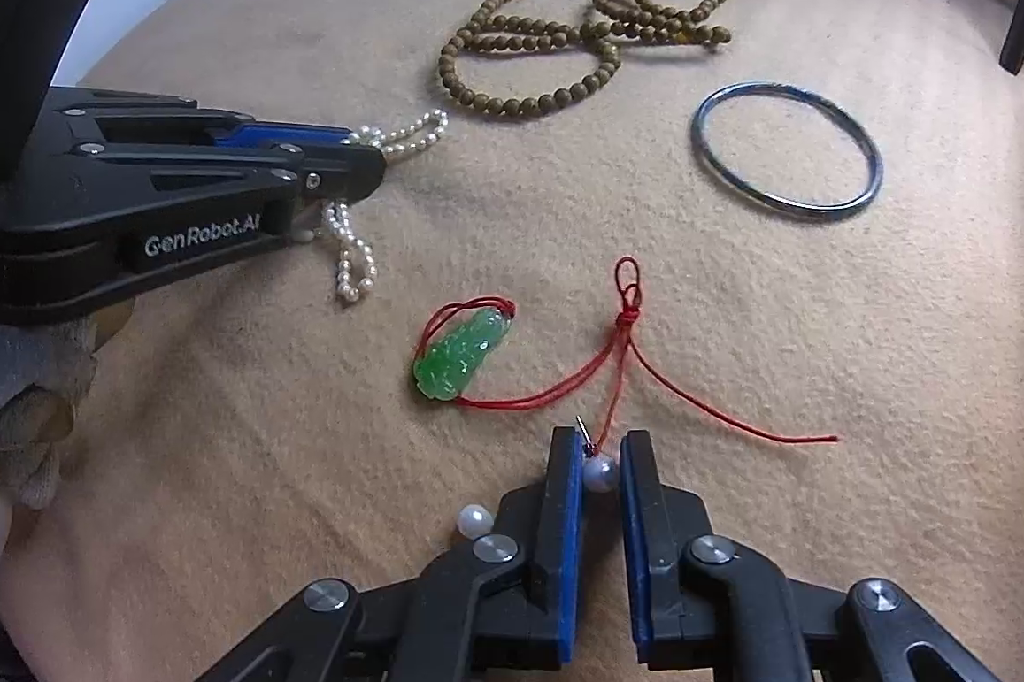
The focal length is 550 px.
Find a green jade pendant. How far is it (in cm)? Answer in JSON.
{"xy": [450, 363], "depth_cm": 14.0}
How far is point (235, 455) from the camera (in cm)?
13.0
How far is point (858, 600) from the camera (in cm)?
6.3
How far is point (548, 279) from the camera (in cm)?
15.4
